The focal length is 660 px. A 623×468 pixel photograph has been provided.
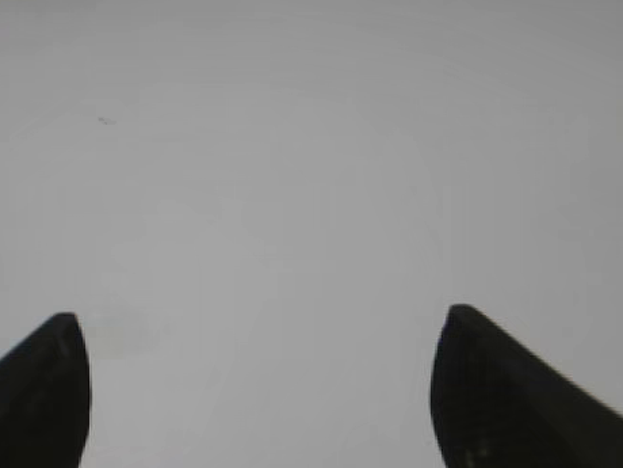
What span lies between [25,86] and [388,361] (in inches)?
12.23

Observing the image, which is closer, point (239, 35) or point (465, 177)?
point (465, 177)

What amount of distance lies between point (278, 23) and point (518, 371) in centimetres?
46.1

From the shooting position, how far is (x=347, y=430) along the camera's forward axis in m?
0.323

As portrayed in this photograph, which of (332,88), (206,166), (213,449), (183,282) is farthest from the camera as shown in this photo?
(332,88)

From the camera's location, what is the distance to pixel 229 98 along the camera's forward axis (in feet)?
1.508

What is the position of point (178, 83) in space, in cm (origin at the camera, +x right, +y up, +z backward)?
(-9.5, 10.7, -46.6)

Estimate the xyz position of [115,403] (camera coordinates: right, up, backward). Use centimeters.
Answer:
(-9.5, -8.3, -32.1)

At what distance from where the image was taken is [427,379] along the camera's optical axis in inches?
13.49

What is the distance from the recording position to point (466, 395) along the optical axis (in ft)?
0.350

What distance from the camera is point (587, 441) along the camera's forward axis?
3.13 inches

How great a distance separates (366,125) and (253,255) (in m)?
0.133

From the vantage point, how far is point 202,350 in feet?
1.122

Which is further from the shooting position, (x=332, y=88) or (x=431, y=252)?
(x=332, y=88)

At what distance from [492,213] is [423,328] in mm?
96

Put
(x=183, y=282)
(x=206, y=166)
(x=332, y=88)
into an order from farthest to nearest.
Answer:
(x=332, y=88) > (x=206, y=166) > (x=183, y=282)

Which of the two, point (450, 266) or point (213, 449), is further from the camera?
point (450, 266)

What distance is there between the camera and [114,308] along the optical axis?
35.2 centimetres

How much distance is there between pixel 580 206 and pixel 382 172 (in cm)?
12.1

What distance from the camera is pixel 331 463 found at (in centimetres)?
31.3

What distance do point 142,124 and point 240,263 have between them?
5.19 inches

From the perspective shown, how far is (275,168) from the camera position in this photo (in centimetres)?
42.3

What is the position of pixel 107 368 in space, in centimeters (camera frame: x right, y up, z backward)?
(-10.3, -6.8, -33.2)
